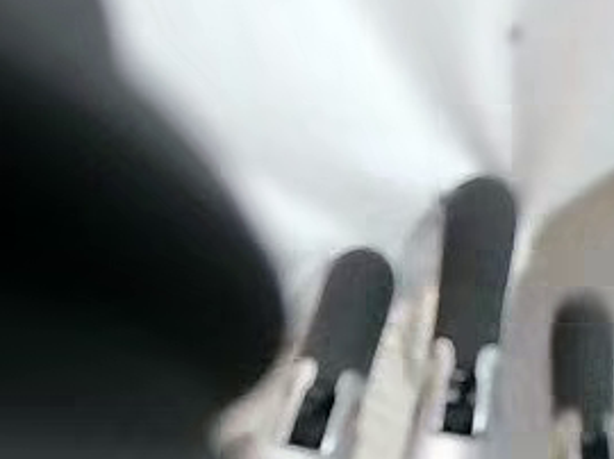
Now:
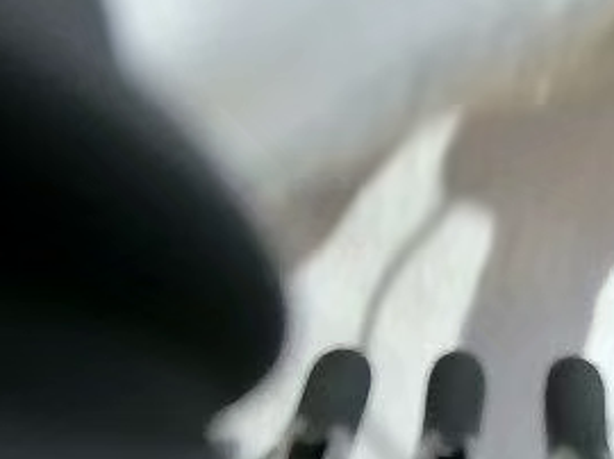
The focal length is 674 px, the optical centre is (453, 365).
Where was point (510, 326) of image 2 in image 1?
[555, 289]
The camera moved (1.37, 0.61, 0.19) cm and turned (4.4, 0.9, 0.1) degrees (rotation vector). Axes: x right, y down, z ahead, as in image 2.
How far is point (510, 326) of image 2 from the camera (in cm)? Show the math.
In image 1: (555, 289)
Lens distortion: small
With the camera's turn undone = (555, 289) rotated by (-4.4, -0.9, -0.1) degrees = (544, 341)
Disparity in x = 544 − 510 = 34 px
Pixels from centre = 544 − 453 = 91 px
Depth = (focal length × move right − pixels from centre × move ahead) / disparity = (674 × 1.37 − 91 × 0.19) / 34 = (923.38 − 17.29) / 34 = 906.09 / 34 = 26.6 cm
